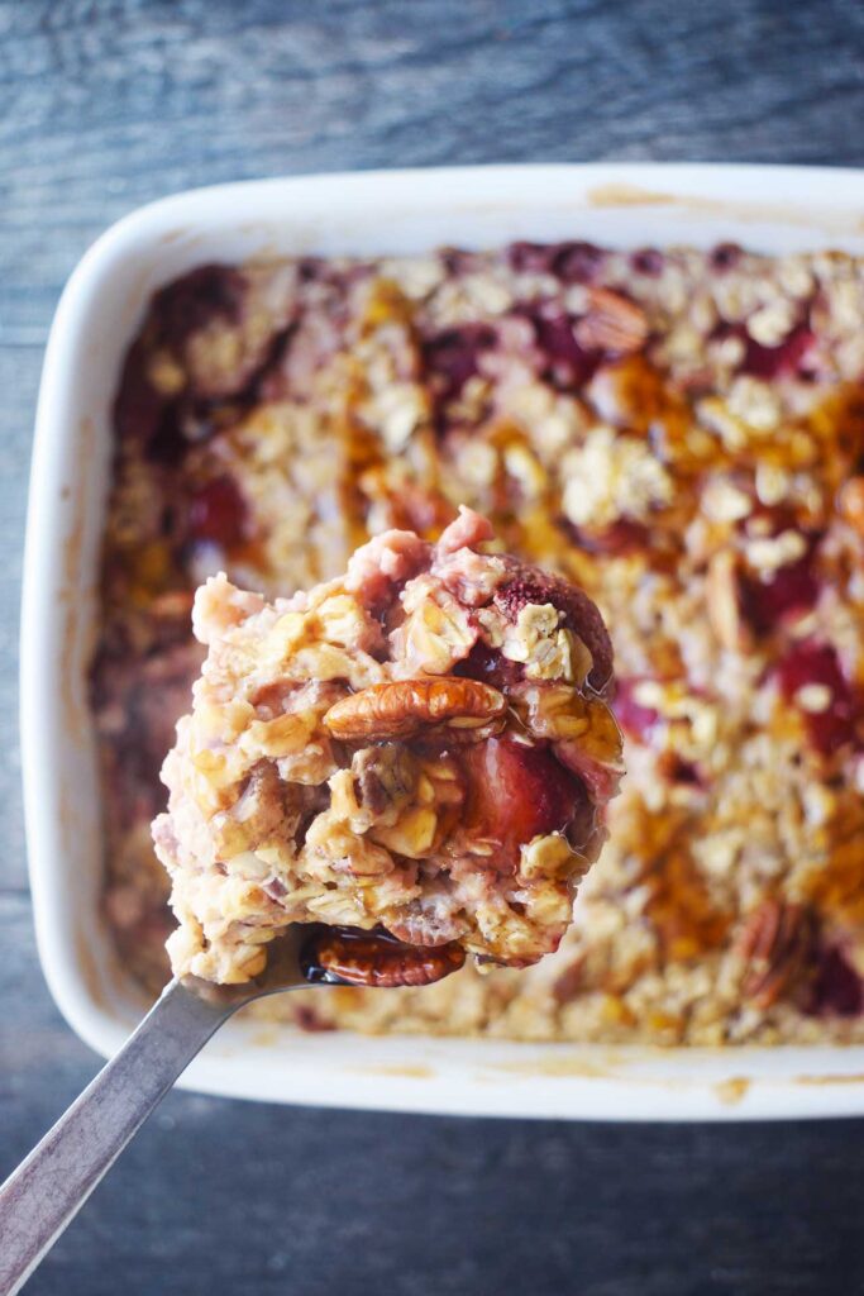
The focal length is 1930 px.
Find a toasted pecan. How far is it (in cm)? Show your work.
Position in the image: (414, 708)
Opposite edges: (324, 719), (502, 697)
Apparent span = √((502 − 324)² + (719 − 697)²) = 179 px
Actual span ≈ 2.8 cm
Distance from the camera = focal length × actual span / apparent span = 1930 × 2.8 / 179 = 30.2 cm
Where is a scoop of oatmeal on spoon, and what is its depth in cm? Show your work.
Position in the image: (390, 766)
Opposite edges: (168, 949), (592, 603)
Apparent span = √((592 − 168)² + (949 − 603)²) = 547 px
Actual span ≈ 8.9 cm
Distance from the camera = focal length × actual span / apparent span = 1930 × 8.9 / 547 = 31.4 cm
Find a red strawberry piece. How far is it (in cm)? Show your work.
Position in the image: (519, 795)
Opposite edges: (476, 744), (549, 830)
Apparent span = √((549 − 476)² + (830 − 744)²) = 113 px
Actual span ≈ 1.8 cm
Distance from the camera = focal length × actual span / apparent span = 1930 × 1.8 / 113 = 30.7 cm
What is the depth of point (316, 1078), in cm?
41.1
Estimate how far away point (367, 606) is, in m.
0.325
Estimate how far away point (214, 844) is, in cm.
30.6
